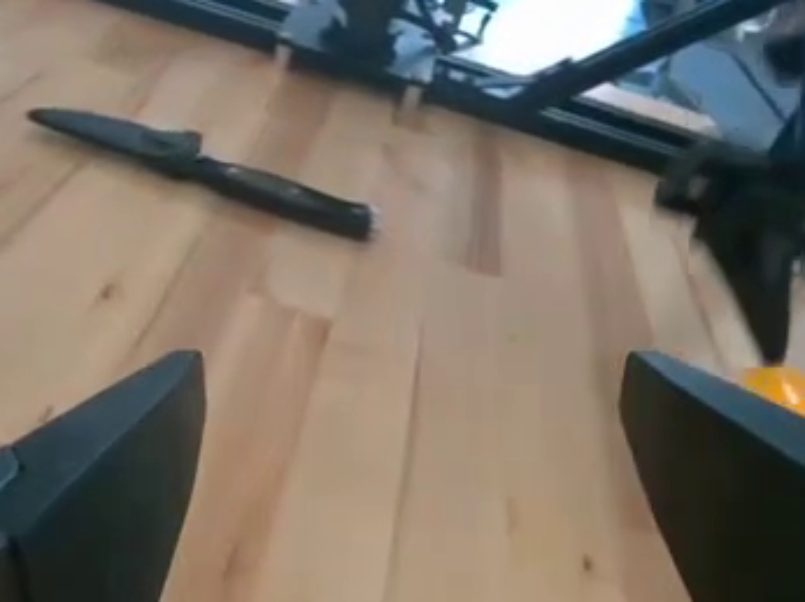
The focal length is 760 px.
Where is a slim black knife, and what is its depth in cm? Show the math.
Position in the image: (164, 149)
Opposite edges: (54, 109), (372, 223)
Apparent size = sqrt((372 - 54)^2 + (223 - 109)^2) = 338 px
Actual size: about 19.4 cm
Distance = focal length * actual size / apparent size = 760 * 19.4 / 338 = 43.6 cm
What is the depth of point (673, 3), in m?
2.854
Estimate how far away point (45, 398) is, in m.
0.288
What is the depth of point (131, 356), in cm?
31.5
